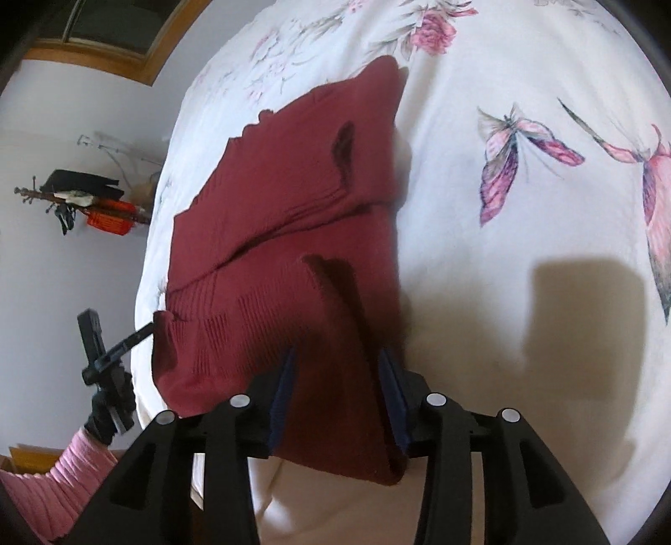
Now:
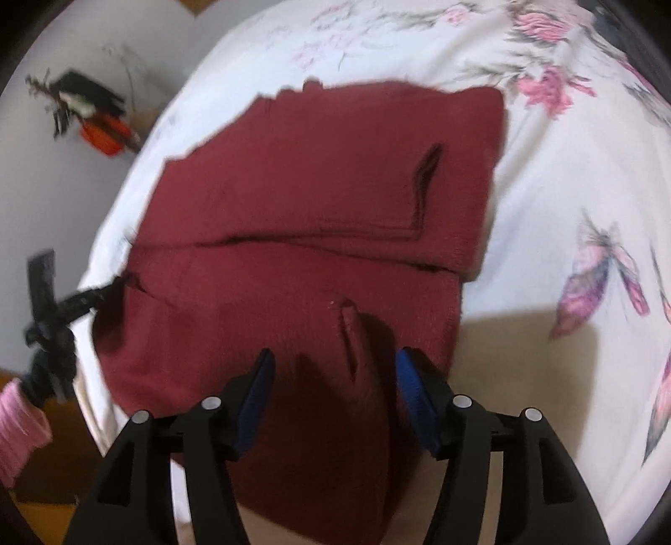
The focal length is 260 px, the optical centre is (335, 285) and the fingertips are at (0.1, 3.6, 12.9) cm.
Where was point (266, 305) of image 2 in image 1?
[265, 281]
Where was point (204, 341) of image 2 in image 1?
[233, 329]
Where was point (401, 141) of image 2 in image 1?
[328, 132]
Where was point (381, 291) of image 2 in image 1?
[337, 240]
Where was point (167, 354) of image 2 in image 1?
[210, 356]
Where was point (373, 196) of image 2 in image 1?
[316, 179]
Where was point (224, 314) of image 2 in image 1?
[243, 303]
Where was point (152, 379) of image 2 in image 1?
[204, 385]
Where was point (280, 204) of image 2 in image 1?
[262, 213]
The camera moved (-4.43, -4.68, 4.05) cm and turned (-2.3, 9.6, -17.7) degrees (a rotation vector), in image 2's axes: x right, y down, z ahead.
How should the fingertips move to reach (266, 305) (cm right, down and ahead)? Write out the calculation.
In image 1: (265, 281)
Lens distortion: small
Corrected for the turn = (265, 281) rotated by (2.3, -9.6, 17.7) degrees = (223, 241)
Disparity in y = 241 − 305 = -64 px
Pixels from centre = 241 − 285 = -44 px
Depth = (focal length × move down − pixels from centre × move ahead) / disparity = (260 × (-4.68) − (-44) × 4.05) / (-64) = (-1216.8 − (-178.2)) / (-64) = -1038.6 / (-64) = 16.2 cm
Right of the camera = (x − centre x) × depth / focal length = (266 − 335) × 16.2 / 260 = -4.3 cm
Down from the camera = (y − centre y) × depth / focal length = (305 − 285) × 16.2 / 260 = 1.2 cm
From the fingertips = (right, down, depth) − fingertips = (-4.3, 1.2, 16.2) − (0.1, 3.6, 12.9) = (-4.4, -2.4, 3.3) cm
Is that point where the fingertips would close? no
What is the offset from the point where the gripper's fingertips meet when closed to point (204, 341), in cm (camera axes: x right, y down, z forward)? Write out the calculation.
In image 1: (233, 329)
Lens distortion: too large to triangulate
Estimated depth ≈ 18.1 cm
Right of the camera ≈ -10.2 cm
Down from the camera ≈ 4.3 cm
From the fingertips = (right, down, depth) − fingertips = (-10.2, 4.3, 18.1) − (0.1, 3.6, 12.9) = (-10.3, 0.7, 5.2) cm
Is that point where the fingertips would close? no
